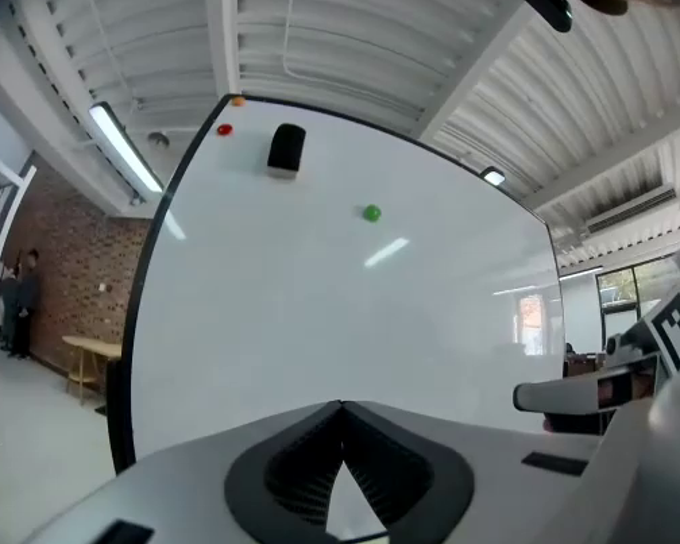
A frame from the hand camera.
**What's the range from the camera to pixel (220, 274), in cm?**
around 27.0cm

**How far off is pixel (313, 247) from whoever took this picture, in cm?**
around 31.9cm

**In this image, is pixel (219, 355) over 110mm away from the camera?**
yes

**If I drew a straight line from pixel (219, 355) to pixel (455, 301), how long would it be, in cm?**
around 42.2cm

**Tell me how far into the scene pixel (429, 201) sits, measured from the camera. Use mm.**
around 427mm

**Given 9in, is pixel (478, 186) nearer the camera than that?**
no

